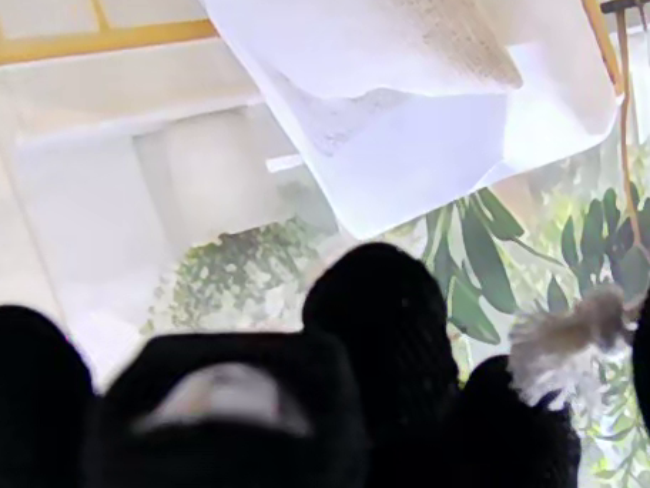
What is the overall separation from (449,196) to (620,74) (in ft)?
0.651

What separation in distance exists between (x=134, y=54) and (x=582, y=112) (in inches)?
13.41

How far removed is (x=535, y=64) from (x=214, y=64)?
0.245m

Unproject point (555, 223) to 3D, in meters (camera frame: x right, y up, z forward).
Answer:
(0.182, 0.015, 0.610)

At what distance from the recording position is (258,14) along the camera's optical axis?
0.462 meters

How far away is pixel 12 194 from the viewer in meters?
0.396

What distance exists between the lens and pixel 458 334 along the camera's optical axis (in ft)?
1.843

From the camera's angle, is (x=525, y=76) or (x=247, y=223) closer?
(x=247, y=223)

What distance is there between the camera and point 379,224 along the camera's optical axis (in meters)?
0.508

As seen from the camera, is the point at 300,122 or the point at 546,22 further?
the point at 546,22

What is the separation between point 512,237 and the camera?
1.923 ft

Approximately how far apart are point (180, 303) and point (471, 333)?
0.230m

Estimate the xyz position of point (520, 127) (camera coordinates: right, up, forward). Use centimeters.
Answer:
(14.2, 8.2, 56.3)

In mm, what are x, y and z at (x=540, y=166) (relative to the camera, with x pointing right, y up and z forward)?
(165, 58, 593)

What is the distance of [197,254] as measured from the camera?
44.6cm

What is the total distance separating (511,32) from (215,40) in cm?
22.0

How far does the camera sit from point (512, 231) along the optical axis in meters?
0.586

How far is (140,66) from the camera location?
16.97 inches

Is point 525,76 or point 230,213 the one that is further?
point 525,76

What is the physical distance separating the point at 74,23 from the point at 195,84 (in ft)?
0.221

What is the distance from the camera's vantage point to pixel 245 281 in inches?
18.23
